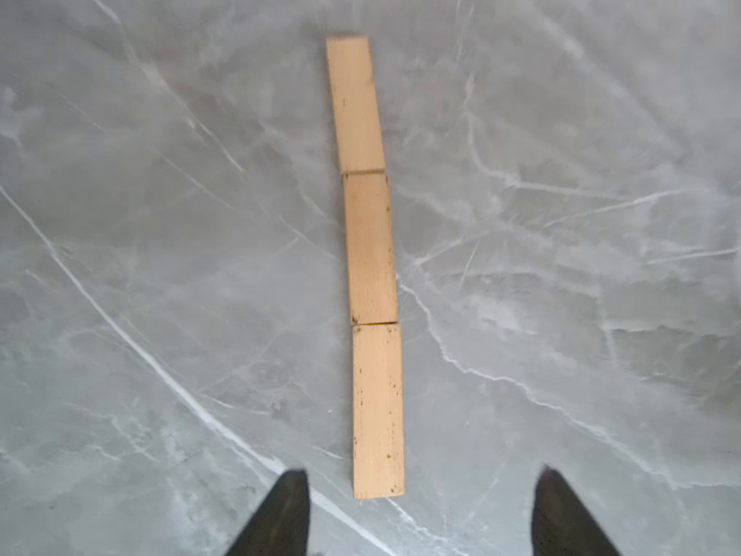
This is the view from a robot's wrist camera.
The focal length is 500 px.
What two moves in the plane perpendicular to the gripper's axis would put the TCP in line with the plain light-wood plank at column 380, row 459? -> left by 18 mm and down by 115 mm
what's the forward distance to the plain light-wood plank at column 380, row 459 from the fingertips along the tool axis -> roughly 102 mm
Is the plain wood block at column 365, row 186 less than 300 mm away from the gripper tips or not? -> yep
